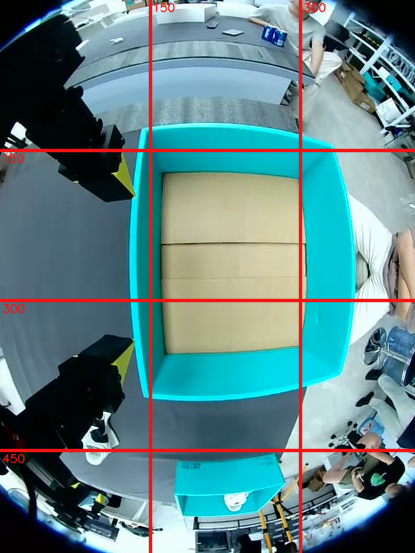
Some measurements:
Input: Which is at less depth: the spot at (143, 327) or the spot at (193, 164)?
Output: spot at (143, 327)
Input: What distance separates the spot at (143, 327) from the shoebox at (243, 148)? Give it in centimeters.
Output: 30.4
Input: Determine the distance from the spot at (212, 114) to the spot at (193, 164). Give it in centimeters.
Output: 19.2
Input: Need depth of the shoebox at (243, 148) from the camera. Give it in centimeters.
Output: 25.3
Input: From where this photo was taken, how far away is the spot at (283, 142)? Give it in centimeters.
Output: 22.3
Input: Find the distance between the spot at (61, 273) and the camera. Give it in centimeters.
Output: 33.7
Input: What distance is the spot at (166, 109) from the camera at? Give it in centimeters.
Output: 33.1
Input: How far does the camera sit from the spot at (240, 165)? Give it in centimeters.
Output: 30.9
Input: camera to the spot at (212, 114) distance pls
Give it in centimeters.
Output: 33.6
